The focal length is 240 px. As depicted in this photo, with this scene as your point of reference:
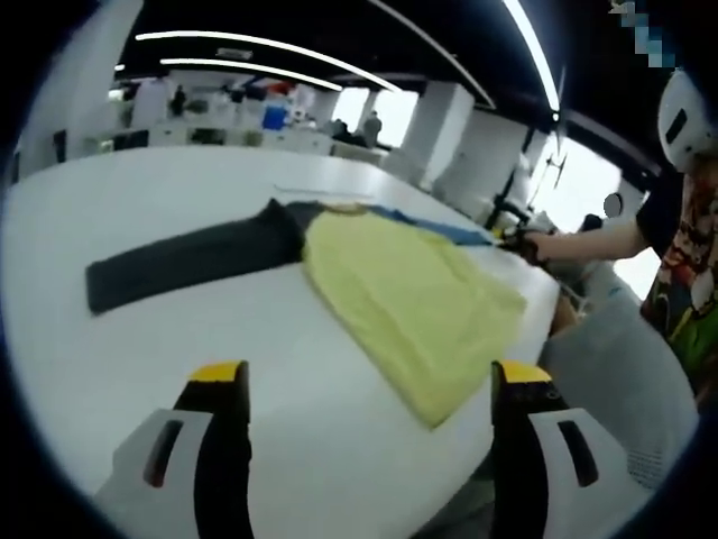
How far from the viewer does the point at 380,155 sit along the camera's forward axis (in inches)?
110.24

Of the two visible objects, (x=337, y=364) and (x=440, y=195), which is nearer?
(x=337, y=364)

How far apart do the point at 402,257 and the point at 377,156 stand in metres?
2.749

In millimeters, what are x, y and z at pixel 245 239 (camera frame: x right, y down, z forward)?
(-172, -34, 300)

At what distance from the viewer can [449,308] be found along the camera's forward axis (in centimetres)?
31.4

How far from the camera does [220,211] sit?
34.9 cm

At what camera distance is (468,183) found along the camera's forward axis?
4.361 meters

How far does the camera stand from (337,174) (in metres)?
0.836

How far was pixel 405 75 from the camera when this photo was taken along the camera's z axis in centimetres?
383.6

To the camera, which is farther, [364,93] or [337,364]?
[364,93]

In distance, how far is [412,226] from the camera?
1.816 feet

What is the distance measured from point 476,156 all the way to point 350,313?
5021 millimetres

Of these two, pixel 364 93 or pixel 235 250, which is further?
pixel 364 93

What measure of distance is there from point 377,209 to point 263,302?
422mm

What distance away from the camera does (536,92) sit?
2298mm

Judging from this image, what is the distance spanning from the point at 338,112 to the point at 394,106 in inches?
67.38

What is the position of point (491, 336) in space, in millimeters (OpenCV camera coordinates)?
(170, 99, 286)
